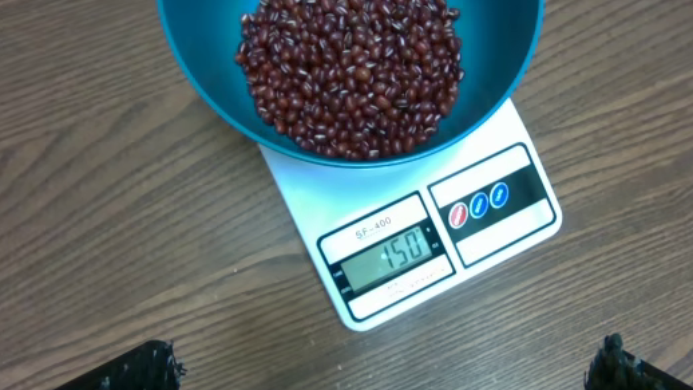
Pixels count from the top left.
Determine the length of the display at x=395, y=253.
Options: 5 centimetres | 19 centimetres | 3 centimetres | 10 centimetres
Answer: 5 centimetres
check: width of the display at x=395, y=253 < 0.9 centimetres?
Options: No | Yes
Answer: No
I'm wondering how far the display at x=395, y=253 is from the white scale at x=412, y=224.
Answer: 2 centimetres
